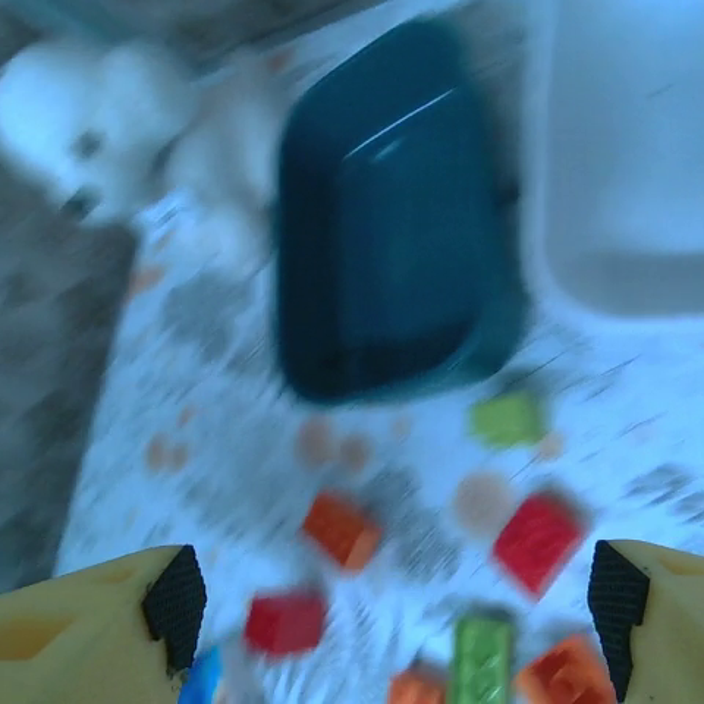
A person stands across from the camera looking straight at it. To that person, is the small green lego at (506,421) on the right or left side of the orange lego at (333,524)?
left
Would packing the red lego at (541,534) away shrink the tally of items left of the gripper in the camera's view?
no
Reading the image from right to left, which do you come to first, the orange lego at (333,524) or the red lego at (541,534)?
the red lego
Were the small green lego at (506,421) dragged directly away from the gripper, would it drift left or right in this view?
right
